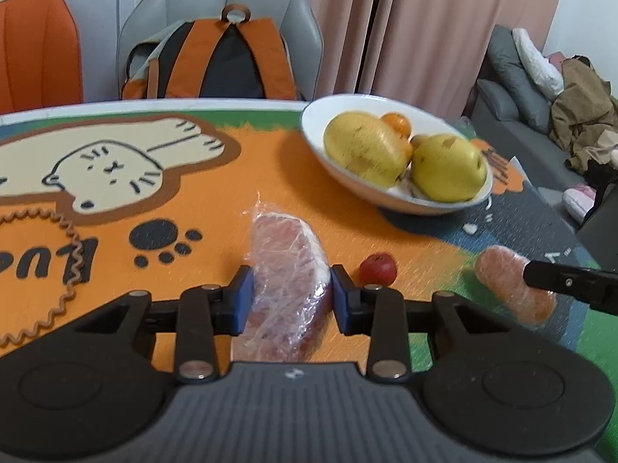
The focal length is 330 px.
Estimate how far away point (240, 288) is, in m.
0.11
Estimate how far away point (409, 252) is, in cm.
24.6
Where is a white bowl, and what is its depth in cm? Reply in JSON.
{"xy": [319, 112], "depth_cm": 33.8}
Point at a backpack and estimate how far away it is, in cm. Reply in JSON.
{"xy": [201, 58], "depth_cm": 58.5}
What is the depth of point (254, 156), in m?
0.32
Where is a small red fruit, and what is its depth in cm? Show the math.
Location: (378, 268)
Opposite edges: (359, 269), (397, 269)
Size in the image = 397 - 359 = 38 px
Real size: about 2.5 cm
Depth = focal length * real size / size in the image = 330 * 2.5 / 38 = 21.7 cm
